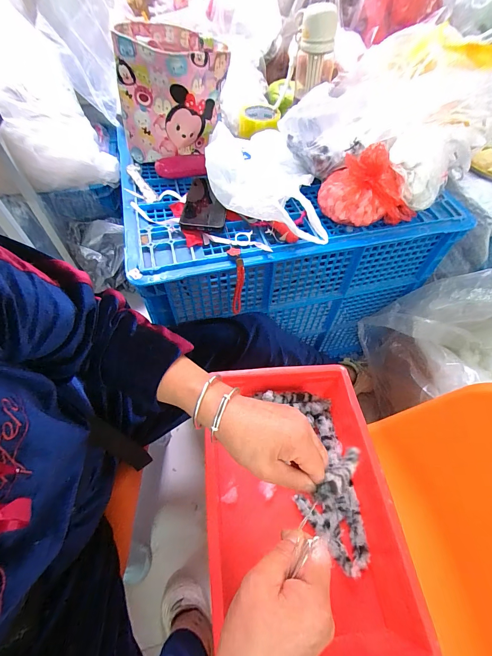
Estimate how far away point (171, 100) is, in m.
0.546
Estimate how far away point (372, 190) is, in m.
0.477
